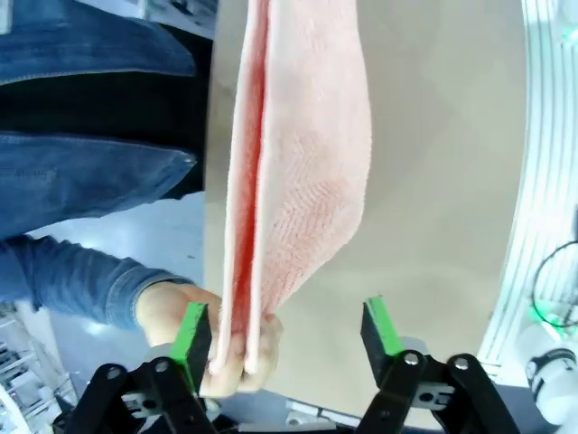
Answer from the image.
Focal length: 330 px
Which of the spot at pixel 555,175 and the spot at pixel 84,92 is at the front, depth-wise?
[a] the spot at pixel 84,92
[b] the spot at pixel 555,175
a

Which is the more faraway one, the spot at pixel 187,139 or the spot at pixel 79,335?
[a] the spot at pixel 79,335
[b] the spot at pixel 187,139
a

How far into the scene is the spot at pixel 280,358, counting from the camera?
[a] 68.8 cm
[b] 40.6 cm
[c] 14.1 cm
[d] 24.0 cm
a

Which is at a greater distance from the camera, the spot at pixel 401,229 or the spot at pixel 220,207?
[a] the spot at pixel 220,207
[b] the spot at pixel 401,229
a

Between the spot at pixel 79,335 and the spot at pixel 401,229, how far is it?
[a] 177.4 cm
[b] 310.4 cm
b

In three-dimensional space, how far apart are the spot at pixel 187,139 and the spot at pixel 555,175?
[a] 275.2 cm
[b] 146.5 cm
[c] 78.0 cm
c

